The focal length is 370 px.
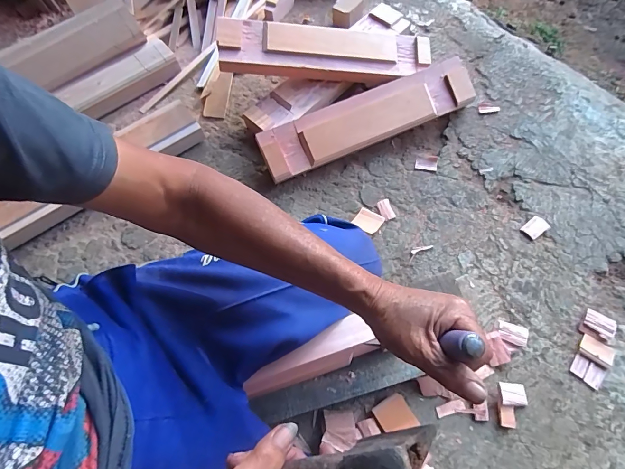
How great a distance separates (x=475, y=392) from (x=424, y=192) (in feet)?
1.888

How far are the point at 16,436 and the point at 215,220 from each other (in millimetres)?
216

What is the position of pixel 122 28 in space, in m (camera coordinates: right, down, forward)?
(-0.482, -0.521, 0.941)

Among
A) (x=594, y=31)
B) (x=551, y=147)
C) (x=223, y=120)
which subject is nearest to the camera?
(x=551, y=147)

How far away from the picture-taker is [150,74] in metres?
0.949

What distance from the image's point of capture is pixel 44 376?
288mm

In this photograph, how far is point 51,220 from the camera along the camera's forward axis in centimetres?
83.3

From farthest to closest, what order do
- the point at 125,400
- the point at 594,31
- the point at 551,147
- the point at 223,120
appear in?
the point at 594,31, the point at 223,120, the point at 551,147, the point at 125,400

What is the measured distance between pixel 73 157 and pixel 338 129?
61.8cm

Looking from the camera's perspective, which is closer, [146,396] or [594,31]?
[146,396]

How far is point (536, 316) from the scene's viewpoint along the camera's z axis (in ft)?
2.248

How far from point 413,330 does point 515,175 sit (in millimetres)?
645

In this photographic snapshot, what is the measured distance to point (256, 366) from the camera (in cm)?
48.3

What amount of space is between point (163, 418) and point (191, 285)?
0.147 m

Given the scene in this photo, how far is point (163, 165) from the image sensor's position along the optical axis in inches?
13.36

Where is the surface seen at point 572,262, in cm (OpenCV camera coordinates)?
(50.6, 5.5, 72.5)

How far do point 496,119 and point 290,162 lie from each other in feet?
1.650

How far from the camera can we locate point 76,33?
36.34 inches

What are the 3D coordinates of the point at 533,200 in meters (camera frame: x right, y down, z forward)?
(0.466, -0.072, 0.785)

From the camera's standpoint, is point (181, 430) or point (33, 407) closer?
point (33, 407)

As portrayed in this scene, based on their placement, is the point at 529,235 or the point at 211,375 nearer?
the point at 211,375

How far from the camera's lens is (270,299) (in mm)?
472

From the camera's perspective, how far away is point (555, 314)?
0.683 m
